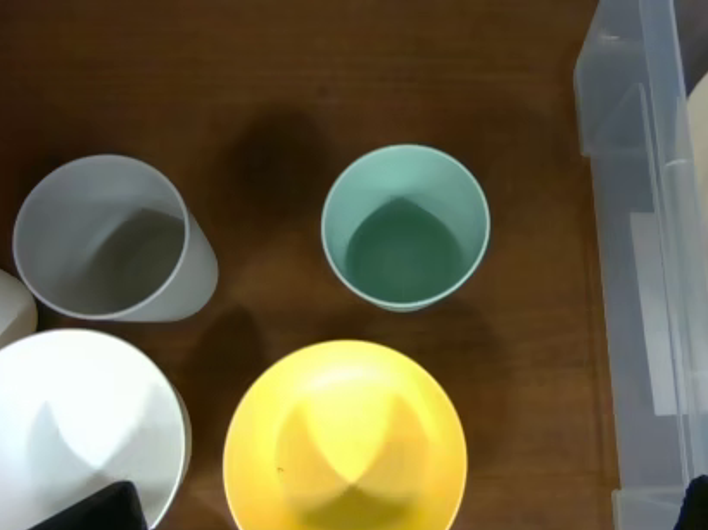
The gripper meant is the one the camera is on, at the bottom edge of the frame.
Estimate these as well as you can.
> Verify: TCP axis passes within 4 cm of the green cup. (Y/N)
Y
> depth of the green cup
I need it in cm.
33.1 cm
